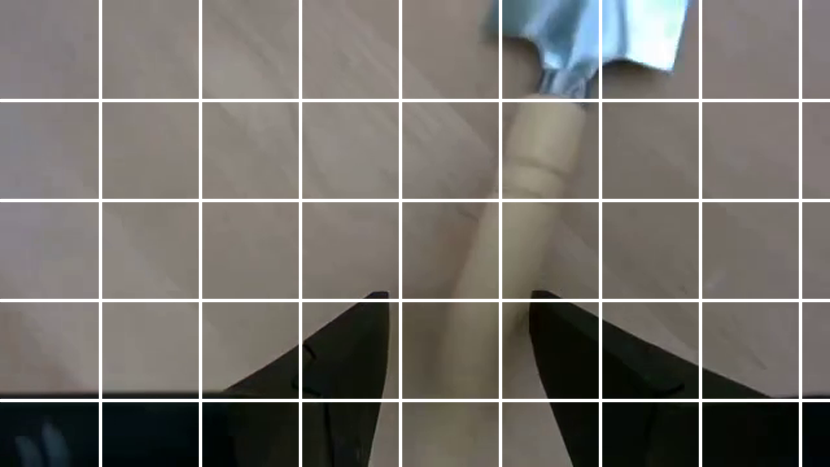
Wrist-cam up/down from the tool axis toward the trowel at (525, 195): Up.
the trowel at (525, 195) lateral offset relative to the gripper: 1.8 cm to the right.
